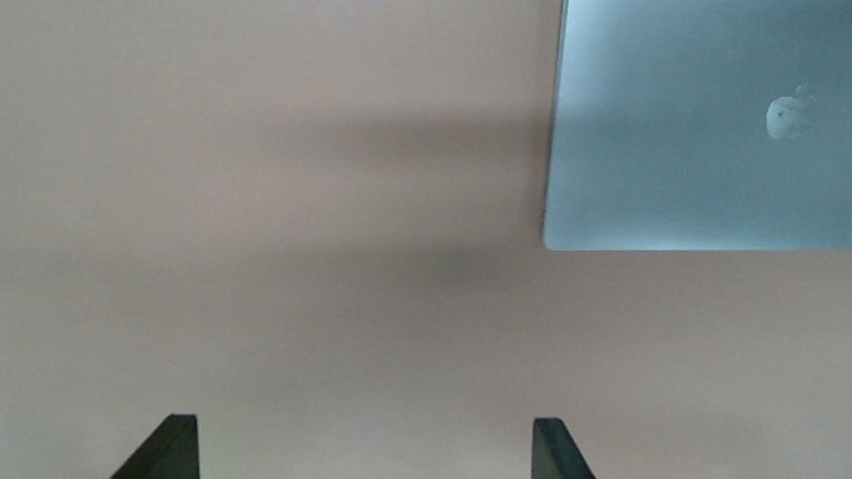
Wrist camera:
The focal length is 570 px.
Q: Tell me the gap between the fingertips and the laptop.
A: 32.7 cm, roughly.
